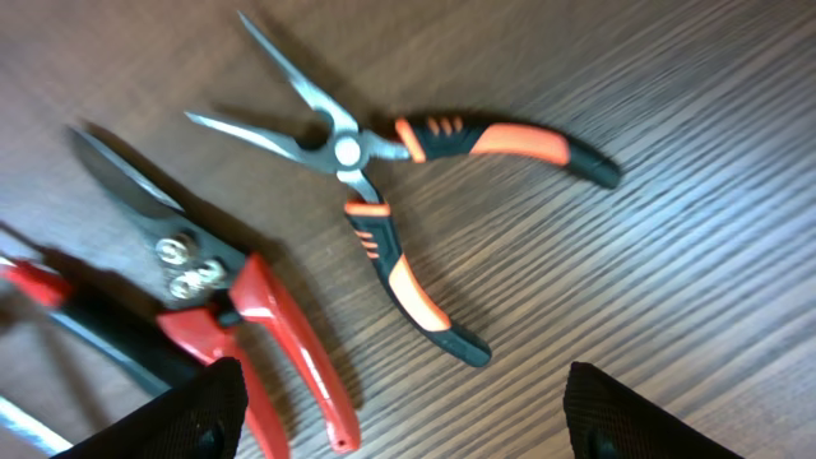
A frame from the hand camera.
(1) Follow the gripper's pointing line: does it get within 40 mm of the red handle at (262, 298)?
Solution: No
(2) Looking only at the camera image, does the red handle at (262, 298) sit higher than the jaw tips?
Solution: Yes
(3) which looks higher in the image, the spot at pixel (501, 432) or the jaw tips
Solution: The jaw tips
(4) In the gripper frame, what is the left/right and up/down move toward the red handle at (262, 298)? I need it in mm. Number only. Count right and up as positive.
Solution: -58, -24
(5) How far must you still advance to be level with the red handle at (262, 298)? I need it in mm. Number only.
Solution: 68
